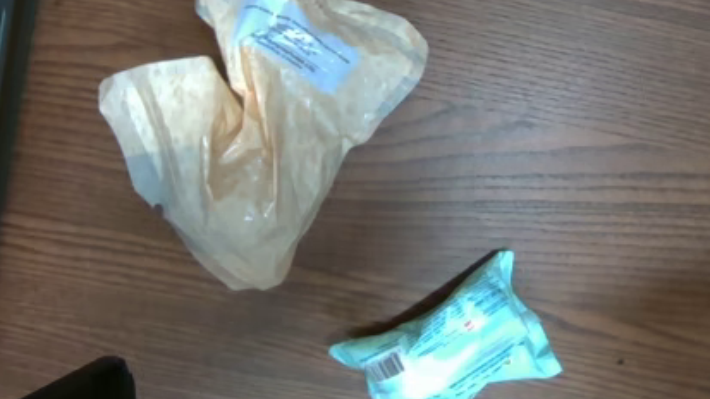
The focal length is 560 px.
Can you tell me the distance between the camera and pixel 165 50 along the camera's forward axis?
0.374 meters

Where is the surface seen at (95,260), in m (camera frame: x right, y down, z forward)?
(-0.168, 0.040, 0.388)

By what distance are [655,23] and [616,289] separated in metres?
0.184

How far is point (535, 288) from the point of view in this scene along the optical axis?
0.371 metres

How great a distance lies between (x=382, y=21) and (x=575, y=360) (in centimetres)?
26.0

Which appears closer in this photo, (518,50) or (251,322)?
(518,50)

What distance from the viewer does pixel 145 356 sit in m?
0.392

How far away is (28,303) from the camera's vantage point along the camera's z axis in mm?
394

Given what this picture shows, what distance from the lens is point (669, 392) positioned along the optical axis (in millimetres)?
371

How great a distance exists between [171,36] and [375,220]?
17.7 cm

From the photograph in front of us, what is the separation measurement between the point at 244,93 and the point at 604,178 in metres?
0.238

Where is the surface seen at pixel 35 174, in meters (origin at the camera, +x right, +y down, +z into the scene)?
(-0.204, -0.016, 0.386)

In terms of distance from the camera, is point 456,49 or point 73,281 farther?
point 73,281

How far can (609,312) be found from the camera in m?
0.369

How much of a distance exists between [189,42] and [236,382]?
0.744 ft

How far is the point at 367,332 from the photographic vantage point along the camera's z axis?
0.380 m

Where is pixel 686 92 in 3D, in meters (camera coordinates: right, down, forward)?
(0.226, -0.073, 0.354)

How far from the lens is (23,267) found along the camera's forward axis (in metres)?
0.392

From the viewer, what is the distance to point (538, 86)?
360 millimetres

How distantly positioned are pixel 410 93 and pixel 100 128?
201mm
